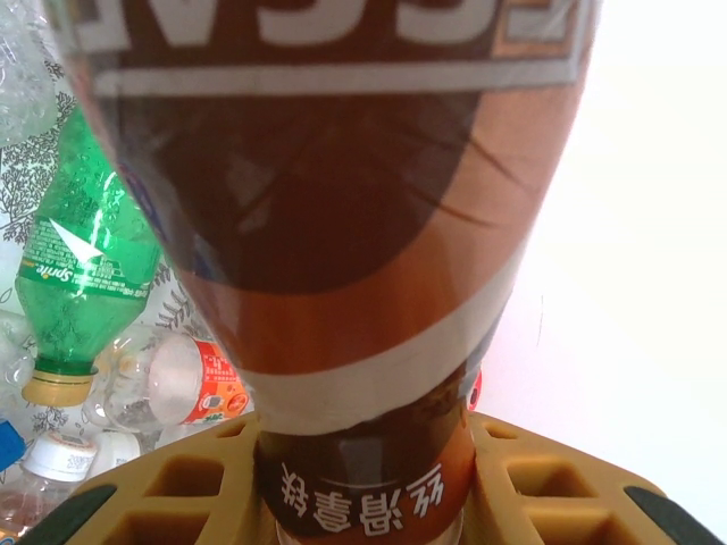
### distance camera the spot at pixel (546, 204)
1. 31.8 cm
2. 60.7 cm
2.

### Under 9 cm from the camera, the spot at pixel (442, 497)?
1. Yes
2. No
1.

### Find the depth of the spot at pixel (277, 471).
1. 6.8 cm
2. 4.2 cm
1.

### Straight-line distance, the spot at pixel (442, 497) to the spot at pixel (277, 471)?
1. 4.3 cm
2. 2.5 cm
2.

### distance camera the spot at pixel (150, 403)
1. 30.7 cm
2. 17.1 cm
1.

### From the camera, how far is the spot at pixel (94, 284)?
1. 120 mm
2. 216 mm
2.

